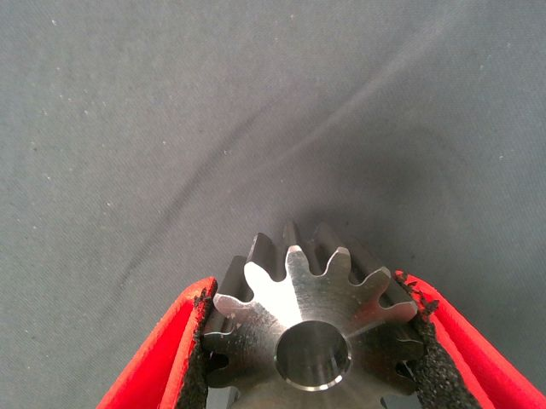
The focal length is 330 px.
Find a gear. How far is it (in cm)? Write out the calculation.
Location: (308, 330)
Endpoints: (211, 316), (414, 316)
Size in the image = 414 - 211 = 203 px
Physical size ≈ 4.6 cm
Depth = focal length × physical size / size in the image = 330 × 4.6 / 203 = 7.5 cm
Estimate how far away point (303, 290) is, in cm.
7.1
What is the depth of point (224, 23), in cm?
12.5
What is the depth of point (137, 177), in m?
0.139
